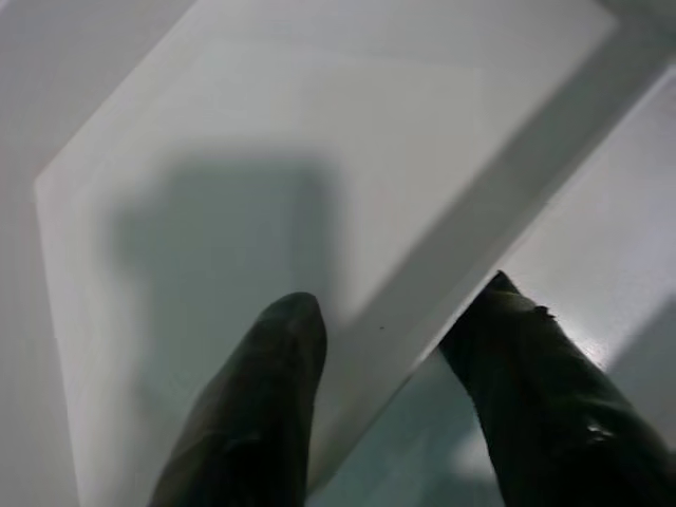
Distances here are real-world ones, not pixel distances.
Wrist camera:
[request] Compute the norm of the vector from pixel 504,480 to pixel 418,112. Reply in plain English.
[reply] The 3D distance between pixel 504,480 and pixel 418,112 comes to 3.7 inches.
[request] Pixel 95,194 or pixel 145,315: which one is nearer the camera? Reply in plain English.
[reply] Checking pixel 95,194 against pixel 145,315, the one with less depth is pixel 145,315.
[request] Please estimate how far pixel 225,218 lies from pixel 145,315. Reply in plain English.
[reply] The straight-line distance between pixel 225,218 and pixel 145,315 is 1.8 inches.
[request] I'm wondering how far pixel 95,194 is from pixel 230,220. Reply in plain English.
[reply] A string stretched from pixel 230,220 to pixel 95,194 would measure 2.9 inches.
